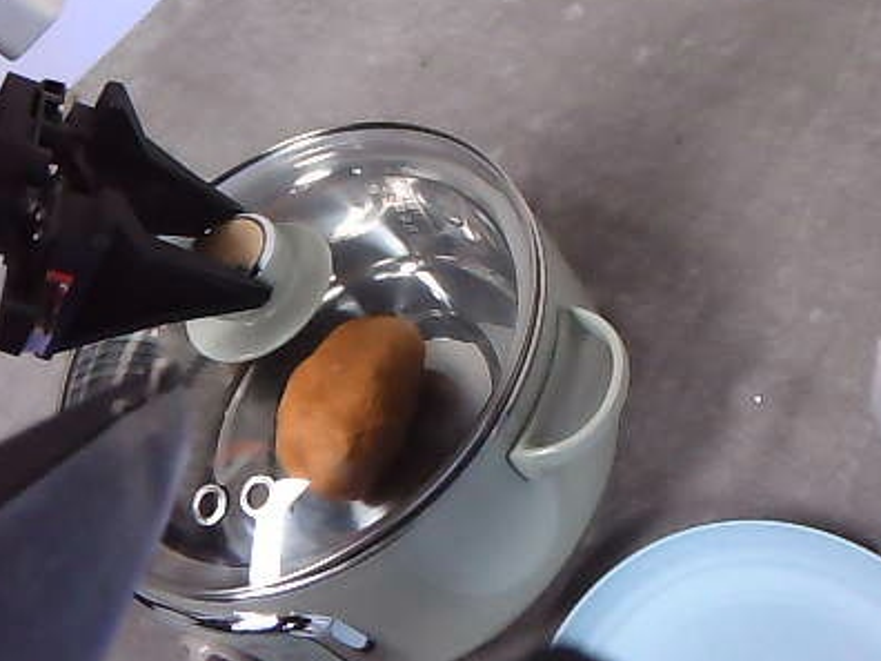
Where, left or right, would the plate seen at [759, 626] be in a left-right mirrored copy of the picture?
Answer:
Left.
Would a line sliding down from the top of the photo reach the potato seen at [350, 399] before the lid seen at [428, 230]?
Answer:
No.
